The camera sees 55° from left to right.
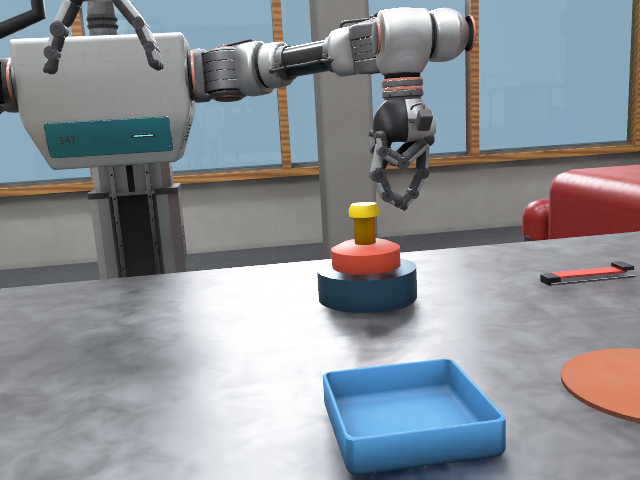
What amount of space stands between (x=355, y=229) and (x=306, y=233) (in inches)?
172.42

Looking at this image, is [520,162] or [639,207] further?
[520,162]

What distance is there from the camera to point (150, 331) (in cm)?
89.1

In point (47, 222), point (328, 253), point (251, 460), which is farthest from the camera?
point (47, 222)

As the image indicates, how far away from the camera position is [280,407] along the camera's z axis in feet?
2.08

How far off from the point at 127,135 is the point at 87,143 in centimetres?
8.7

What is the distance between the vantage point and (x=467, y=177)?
545.5 centimetres

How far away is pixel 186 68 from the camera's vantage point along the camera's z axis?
1.31 metres

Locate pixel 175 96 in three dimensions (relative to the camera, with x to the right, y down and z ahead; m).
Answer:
(-0.311, -0.309, 1.316)

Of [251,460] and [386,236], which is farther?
[386,236]

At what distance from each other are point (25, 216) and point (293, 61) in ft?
14.42

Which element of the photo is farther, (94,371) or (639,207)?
(639,207)

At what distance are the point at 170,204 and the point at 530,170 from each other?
4.61 m

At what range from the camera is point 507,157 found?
536.8cm

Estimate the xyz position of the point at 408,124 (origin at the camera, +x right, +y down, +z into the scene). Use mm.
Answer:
(125, -163, 864)

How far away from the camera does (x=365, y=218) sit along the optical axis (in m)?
0.95

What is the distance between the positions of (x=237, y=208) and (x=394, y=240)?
4.520 feet

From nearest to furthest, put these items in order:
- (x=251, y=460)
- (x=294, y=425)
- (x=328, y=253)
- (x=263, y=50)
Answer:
(x=251, y=460), (x=294, y=425), (x=263, y=50), (x=328, y=253)

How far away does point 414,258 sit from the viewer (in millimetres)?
1237

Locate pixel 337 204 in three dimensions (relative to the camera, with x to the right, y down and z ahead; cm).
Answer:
(12.1, -24.6, 422.9)

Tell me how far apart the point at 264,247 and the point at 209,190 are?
678mm

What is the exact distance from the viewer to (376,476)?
0.50 m

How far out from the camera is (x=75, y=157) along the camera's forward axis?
4.365 feet
